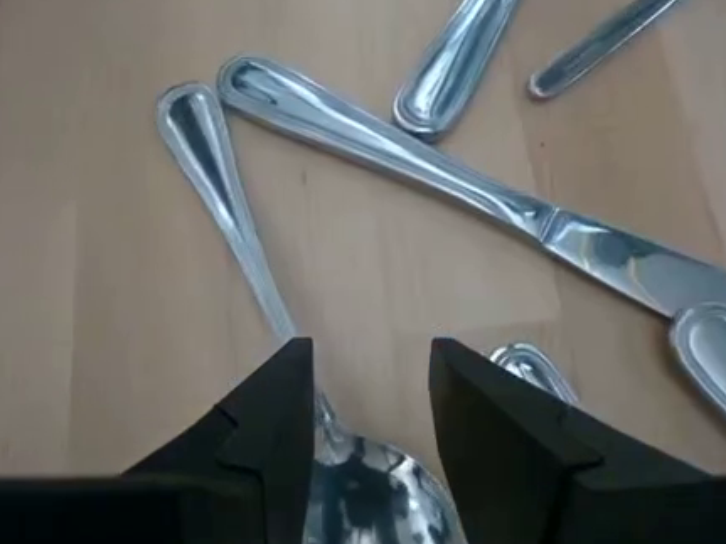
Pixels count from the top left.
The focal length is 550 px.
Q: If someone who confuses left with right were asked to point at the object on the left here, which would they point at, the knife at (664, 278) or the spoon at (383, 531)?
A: the knife
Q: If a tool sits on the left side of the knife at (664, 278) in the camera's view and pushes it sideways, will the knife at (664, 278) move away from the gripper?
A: yes
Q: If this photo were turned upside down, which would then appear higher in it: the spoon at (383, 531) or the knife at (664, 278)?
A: the spoon
